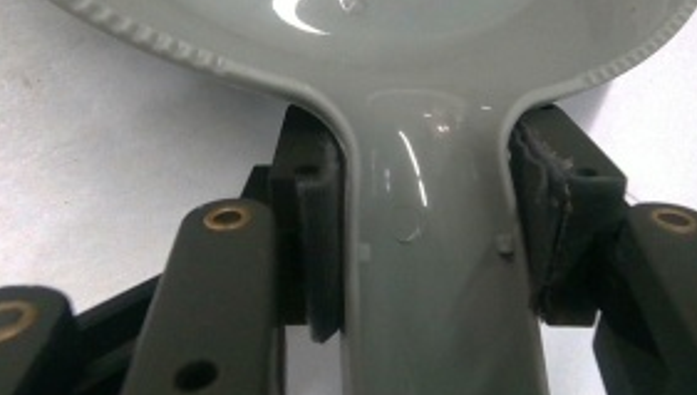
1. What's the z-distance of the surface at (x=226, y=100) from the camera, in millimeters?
117 mm
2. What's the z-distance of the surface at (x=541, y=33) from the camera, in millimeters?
122 mm
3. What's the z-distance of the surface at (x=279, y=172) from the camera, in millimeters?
80 mm
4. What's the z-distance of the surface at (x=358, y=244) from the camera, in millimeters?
86 mm
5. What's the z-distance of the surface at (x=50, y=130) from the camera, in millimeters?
107 mm
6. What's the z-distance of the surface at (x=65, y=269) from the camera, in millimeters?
105 mm
